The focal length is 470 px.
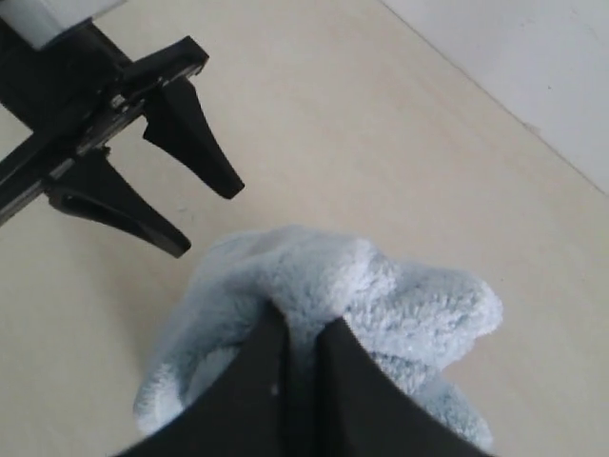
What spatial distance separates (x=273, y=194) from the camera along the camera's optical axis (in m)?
0.540

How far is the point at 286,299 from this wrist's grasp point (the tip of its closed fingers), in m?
0.015

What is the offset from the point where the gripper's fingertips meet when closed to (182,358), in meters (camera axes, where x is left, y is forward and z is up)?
(0.033, 0.012, -0.010)

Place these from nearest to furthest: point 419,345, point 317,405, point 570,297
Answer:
point 317,405, point 419,345, point 570,297

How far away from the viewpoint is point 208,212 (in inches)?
20.85

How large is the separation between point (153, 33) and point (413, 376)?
640mm

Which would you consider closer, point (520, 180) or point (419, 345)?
point (419, 345)

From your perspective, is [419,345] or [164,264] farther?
[164,264]

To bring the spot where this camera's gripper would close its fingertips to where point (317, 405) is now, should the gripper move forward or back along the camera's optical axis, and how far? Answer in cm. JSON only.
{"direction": "back", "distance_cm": 2.9}

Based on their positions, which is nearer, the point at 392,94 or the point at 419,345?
the point at 419,345

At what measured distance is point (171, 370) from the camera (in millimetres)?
133

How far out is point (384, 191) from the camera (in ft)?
1.788

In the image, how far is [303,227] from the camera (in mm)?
522

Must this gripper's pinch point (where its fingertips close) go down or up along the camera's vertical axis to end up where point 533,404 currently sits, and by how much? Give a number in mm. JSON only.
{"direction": "down", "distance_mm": 154}

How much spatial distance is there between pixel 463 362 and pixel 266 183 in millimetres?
282

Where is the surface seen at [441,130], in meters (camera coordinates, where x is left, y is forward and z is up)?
(-0.172, 0.587, 0.097)

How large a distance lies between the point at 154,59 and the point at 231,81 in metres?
0.362

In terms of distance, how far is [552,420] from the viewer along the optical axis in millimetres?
445

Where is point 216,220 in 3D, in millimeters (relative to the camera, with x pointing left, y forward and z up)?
(97, 526, -13)

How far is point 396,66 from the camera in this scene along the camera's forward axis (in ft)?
2.070

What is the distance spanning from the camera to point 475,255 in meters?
0.514

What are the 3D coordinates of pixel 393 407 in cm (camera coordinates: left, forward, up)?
(-1.4, 7.2, -3.0)

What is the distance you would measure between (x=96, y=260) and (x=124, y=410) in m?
0.156

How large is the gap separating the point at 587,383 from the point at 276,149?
0.407 meters

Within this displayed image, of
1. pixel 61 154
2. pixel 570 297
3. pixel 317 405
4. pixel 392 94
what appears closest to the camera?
pixel 317 405

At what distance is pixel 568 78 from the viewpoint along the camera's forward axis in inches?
19.94

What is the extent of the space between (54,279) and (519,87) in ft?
1.860
